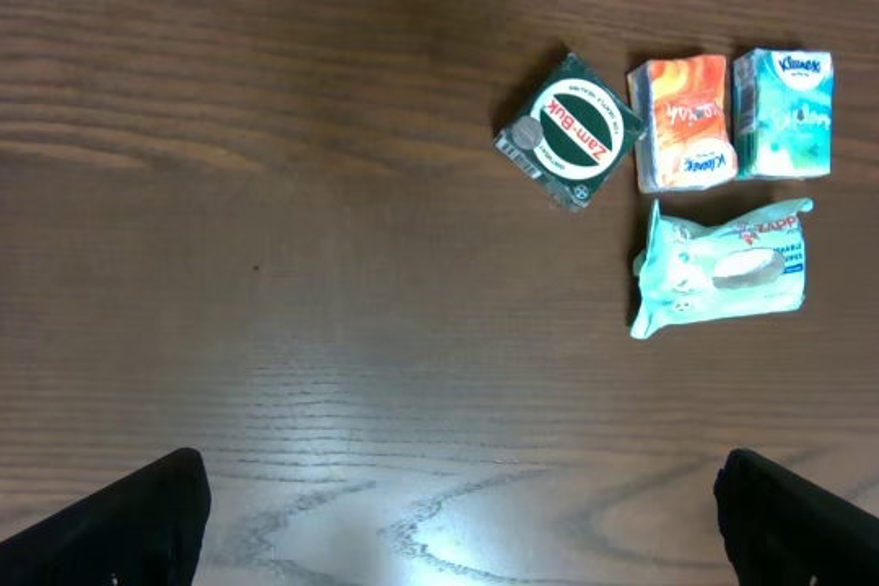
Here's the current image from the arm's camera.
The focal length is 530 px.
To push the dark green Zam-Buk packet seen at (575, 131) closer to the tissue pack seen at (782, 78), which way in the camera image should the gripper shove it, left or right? right
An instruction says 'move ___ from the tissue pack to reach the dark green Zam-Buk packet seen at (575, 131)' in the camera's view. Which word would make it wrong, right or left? right
